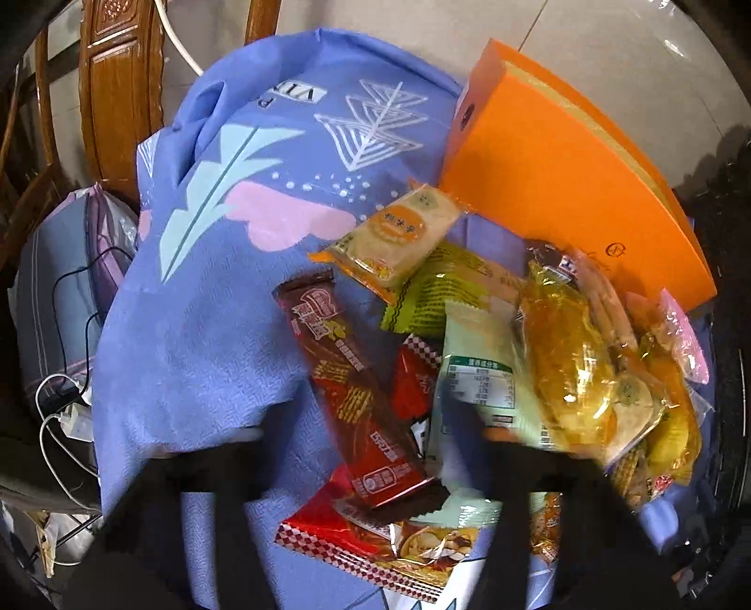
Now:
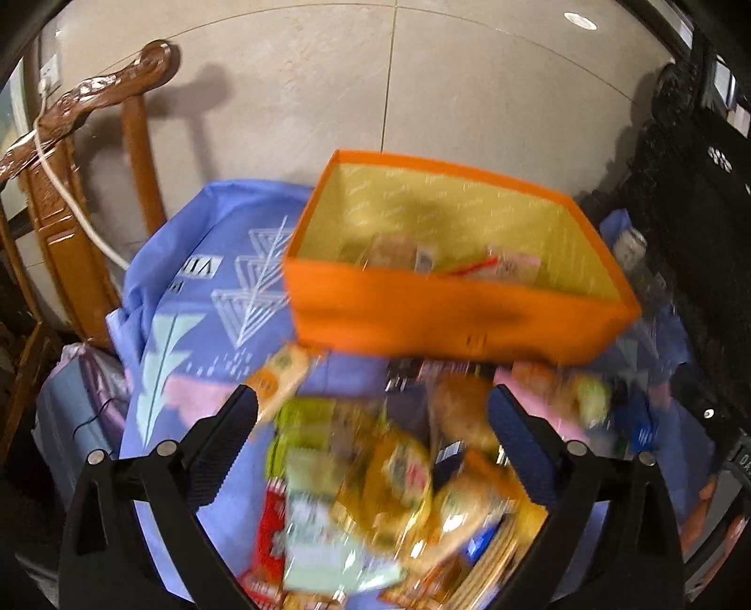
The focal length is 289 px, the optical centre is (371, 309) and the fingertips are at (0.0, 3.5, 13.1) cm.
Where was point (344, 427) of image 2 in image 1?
[500, 291]
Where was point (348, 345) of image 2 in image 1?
[493, 209]
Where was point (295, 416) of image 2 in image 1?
[443, 267]
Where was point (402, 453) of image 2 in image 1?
[592, 316]
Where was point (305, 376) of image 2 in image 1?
[453, 226]
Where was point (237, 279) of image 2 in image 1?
[350, 111]
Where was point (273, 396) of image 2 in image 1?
[418, 238]
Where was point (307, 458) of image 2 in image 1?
[471, 316]
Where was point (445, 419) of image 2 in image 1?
[608, 307]
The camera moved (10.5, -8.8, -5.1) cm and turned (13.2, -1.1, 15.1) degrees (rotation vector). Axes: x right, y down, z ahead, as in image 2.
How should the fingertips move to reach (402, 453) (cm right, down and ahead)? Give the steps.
Match in image 1: (592, 316)
Lens distortion: too large to triangulate
Depth ≈ 16.6 cm
Right of the camera ≈ 2.0 cm
Down from the camera ≈ 9.1 cm
From the fingertips = (right, down, depth) - fingertips = (2.0, 9.1, 16.6) - (0.0, 3.5, 13.1) = (2.0, 5.6, 3.5) cm
Between the fingers? no
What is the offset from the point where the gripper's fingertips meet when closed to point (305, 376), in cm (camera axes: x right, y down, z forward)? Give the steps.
Match in image 1: (453, 226)
Lens distortion: small
Without the rotation = (453, 226) rotated by (-13.2, 1.1, -15.1) degrees = (440, 276)
Disparity in x = 440 - 305 = 135 px
Pixels from centre = 440 - 371 = 69 px
Depth = (focal length · move right - pixels from centre · move ahead) / disparity = (289 · 10.5 - 69 · (-5.1)) / 135 = (3034.5 - (-351.9)) / 135 = 3386.4 / 135 = 25.1 cm
Right of the camera ≈ -5.9 cm
Down from the camera ≈ 6.0 cm
From the fingertips = (right, down, depth) - fingertips = (-5.9, 6.0, 25.1) - (0.0, 3.5, 13.1) = (-5.9, 2.5, 12.0) cm
Between the fingers? no
